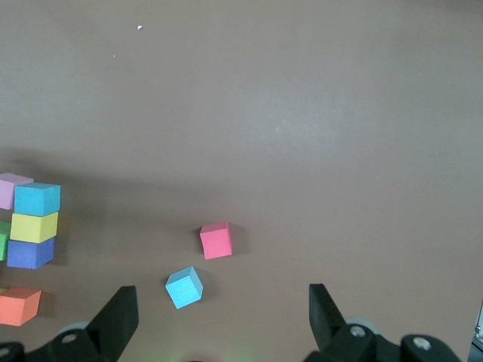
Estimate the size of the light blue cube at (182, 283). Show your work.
True size ≈ 7.6 cm
Edge pixels: (177, 272), (192, 302)
Size in pixels = √((192 - 177)² + (302 - 272)²) = 34 px
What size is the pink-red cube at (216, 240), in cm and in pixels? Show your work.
True size ≈ 7.3 cm
Edge pixels: (213, 224), (219, 256)
Size in pixels = √((219 - 213)² + (256 - 224)²) = 33 px
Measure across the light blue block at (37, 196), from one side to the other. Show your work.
True size ≈ 7.3 cm
Edge pixels: (37, 182), (37, 216)
Size in pixels = 216 - 182 = 34 px
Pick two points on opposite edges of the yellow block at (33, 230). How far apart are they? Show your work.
True size ≈ 5.6 cm
Edge pixels: (33, 216), (34, 242)
Size in pixels = √((34 - 33)² + (242 - 216)²) = 26 px
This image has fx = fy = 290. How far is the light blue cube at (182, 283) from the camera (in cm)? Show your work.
Depth = focal length · true size / size in pixels = 290 · 7.6 / 34 = 64.8 cm
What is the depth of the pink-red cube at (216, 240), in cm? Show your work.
Depth = focal length · true size / size in pixels = 290 · 7.3 / 33 = 64.2 cm
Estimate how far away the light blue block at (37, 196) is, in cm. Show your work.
Depth = focal length · true size / size in pixels = 290 · 7.3 / 34 = 62.3 cm
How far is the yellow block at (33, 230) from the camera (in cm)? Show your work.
Depth = focal length · true size / size in pixels = 290 · 5.6 / 26 = 62.5 cm
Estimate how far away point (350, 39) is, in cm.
63.5
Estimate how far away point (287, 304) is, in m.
0.710
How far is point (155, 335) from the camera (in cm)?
71.5
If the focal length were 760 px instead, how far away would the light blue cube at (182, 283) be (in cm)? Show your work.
Depth = focal length · true size / size in pixels = 760 · 7.6 / 34 = 169.9 cm
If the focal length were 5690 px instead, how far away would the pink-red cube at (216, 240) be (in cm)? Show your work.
Depth = focal length · true size / size in pixels = 5690 · 7.3 / 33 = 1258.7 cm
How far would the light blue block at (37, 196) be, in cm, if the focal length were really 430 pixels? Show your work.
Depth = focal length · true size / size in pixels = 430 · 7.3 / 34 = 92.3 cm
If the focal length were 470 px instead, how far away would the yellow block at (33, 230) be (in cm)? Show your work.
Depth = focal length · true size / size in pixels = 470 · 5.6 / 26 = 101.2 cm
